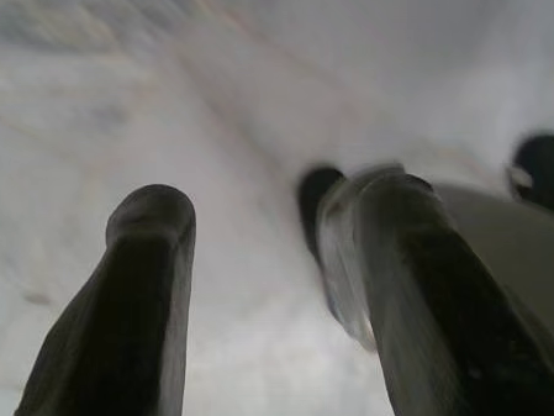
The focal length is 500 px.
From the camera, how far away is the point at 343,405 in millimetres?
627

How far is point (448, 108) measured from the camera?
1.912 ft

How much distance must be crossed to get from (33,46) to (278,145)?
0.32m

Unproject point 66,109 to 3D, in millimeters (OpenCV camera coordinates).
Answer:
(-253, -118, 581)

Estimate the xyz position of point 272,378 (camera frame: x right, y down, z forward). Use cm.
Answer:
(-0.7, 20.6, 62.4)

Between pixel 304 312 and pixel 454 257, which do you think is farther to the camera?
pixel 304 312

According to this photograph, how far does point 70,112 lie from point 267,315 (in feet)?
1.11

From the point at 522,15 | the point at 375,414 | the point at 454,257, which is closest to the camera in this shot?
the point at 454,257

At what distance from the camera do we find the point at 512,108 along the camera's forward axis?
57.3 cm

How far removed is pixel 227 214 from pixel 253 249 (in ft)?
0.17

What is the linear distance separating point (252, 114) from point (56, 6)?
0.28m

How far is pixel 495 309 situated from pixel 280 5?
568mm

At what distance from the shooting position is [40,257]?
602mm

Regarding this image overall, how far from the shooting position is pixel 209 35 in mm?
575

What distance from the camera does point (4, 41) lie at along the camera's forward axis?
0.57 meters

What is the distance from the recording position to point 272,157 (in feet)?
1.93

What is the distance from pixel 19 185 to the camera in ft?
1.94

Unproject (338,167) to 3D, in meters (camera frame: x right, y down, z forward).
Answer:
(0.071, -0.048, 0.590)

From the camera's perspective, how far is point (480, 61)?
1.890 feet

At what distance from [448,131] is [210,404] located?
43.3 cm

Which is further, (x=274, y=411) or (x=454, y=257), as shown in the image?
(x=274, y=411)

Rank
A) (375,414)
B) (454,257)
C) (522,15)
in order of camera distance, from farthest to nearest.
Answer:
(375,414) → (522,15) → (454,257)
